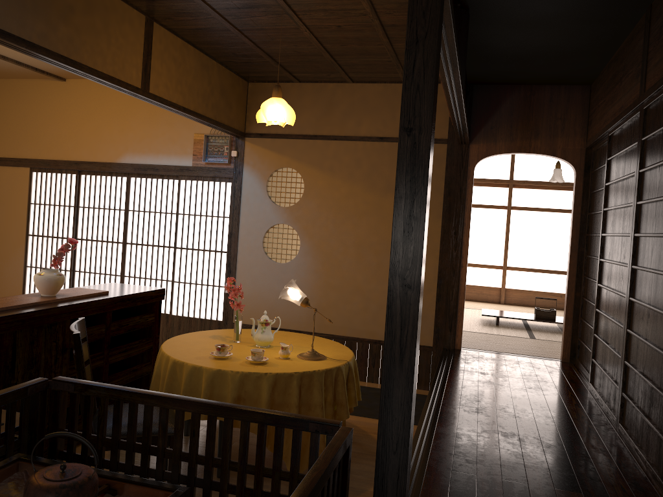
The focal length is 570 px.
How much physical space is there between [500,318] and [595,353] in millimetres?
3592

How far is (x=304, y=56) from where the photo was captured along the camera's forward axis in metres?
5.09

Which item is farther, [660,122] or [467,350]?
[467,350]

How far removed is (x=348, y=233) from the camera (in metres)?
5.89

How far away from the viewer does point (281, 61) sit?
5.31 m

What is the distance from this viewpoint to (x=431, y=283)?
567cm

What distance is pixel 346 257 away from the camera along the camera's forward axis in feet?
19.3

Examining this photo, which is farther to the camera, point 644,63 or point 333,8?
point 333,8

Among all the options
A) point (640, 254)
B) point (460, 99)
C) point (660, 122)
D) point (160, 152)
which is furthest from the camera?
point (160, 152)

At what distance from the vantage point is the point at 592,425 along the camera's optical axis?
3.58 m

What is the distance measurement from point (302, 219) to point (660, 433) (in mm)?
3924

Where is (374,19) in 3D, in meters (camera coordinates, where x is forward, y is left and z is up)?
(4.02, -0.30, 1.49)

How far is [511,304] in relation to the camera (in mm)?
9508

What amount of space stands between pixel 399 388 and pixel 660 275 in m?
1.86

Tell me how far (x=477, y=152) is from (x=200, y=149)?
295 centimetres

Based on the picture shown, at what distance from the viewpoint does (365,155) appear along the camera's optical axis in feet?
19.2

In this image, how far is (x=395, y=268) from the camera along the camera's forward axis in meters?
1.85

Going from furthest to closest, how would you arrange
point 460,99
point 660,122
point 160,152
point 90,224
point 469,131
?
point 90,224 → point 160,152 → point 469,131 → point 460,99 → point 660,122

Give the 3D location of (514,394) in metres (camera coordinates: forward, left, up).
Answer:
(4.16, -1.33, -1.18)

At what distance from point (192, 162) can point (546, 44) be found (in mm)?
3796

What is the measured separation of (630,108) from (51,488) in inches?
148

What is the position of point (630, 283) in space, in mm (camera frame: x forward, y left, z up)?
(3457, -1800, -313)

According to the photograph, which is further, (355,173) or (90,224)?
(90,224)
